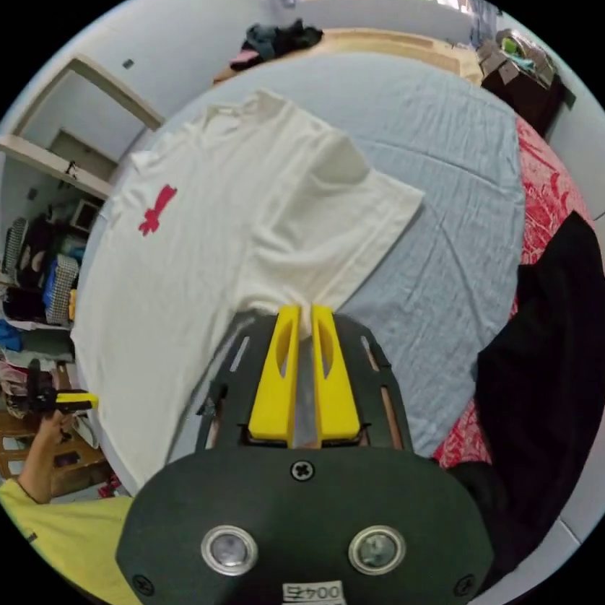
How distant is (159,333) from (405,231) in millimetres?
318

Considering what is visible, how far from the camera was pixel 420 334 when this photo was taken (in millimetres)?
150

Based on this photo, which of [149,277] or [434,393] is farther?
[149,277]

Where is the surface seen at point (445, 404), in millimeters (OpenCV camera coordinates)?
(124, 86, 133)

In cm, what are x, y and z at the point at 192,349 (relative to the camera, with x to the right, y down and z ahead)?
(-13.0, 5.4, 21.1)

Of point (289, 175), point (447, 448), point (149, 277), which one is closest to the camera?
point (447, 448)

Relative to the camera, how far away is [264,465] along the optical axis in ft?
0.140

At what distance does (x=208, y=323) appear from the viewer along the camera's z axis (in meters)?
0.208

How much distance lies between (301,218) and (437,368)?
7.38 inches

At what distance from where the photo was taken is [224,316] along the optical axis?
0.668ft

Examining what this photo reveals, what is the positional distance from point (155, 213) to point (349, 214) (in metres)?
0.338

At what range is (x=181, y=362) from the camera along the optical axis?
21.4 cm

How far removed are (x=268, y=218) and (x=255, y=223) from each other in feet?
0.052

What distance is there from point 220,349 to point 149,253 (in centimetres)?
22.0

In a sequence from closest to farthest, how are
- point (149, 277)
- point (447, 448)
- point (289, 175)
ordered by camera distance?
1. point (447, 448)
2. point (289, 175)
3. point (149, 277)

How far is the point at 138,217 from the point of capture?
31.1 cm

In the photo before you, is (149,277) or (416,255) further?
(149,277)

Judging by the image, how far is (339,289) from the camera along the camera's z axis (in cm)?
17.3

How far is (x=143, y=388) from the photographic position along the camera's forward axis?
0.234m

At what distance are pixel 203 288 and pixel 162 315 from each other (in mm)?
86

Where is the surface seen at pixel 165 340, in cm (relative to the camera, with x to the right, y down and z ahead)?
(-18.3, 4.7, 22.8)

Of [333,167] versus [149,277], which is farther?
[149,277]

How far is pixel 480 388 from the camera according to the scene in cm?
12.1
